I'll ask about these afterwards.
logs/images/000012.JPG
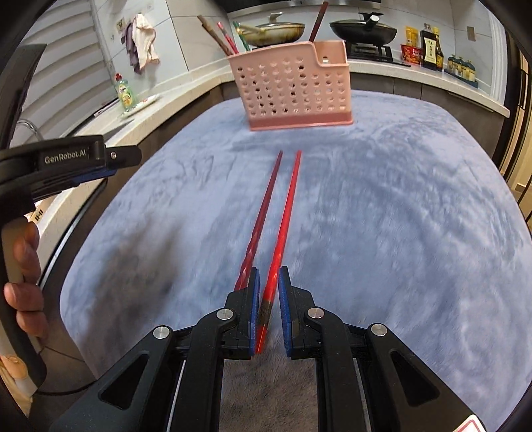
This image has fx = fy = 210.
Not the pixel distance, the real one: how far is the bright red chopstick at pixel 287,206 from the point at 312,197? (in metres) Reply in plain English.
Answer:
It's about 0.027 metres.
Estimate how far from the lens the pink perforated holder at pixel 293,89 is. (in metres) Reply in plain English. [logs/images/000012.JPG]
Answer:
Somewhere near 0.266 metres.
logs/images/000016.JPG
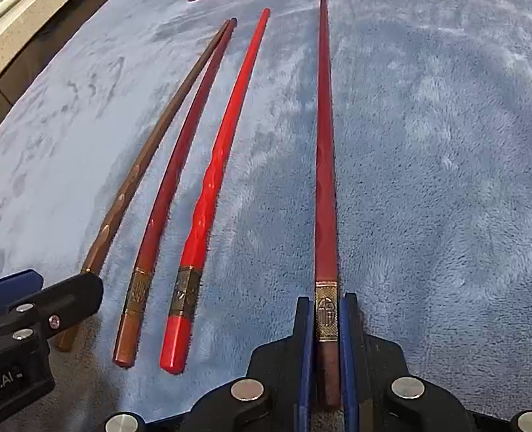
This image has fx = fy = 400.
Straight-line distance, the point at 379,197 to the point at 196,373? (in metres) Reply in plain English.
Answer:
Best guess: 0.089 metres.
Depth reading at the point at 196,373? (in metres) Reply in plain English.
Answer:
Depth: 0.130 metres.
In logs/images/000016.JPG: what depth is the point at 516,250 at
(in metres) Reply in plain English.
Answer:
0.108 metres from the camera.
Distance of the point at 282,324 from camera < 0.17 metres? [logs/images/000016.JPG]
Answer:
yes
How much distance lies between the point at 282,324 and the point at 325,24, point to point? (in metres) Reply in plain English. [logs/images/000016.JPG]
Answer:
They're about 0.178 metres apart.
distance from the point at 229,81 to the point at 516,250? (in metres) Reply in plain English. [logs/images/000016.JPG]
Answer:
I'd say 0.176 metres.
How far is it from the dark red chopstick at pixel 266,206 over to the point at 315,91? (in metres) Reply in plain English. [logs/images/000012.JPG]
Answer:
About 0.209 metres apart.
